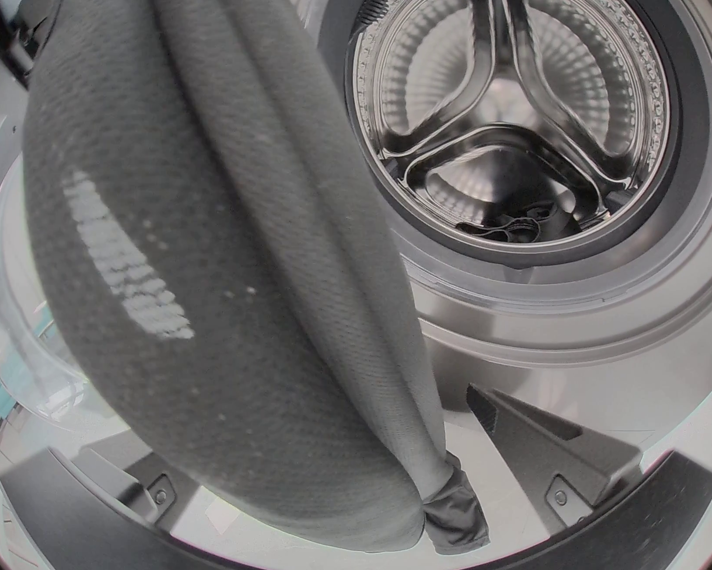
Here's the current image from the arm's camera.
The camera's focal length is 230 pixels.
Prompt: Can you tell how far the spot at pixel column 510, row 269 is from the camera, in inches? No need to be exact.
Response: I'd estimate 8 inches.

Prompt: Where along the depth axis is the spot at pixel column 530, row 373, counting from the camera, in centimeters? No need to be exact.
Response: 19 centimeters.

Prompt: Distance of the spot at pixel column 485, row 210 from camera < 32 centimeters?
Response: No

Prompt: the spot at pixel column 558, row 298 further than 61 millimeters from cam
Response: Yes

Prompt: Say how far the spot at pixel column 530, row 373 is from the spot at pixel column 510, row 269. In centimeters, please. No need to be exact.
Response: Around 11 centimeters, point to point.

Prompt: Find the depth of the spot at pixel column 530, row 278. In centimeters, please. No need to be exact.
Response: It's about 17 centimeters away.

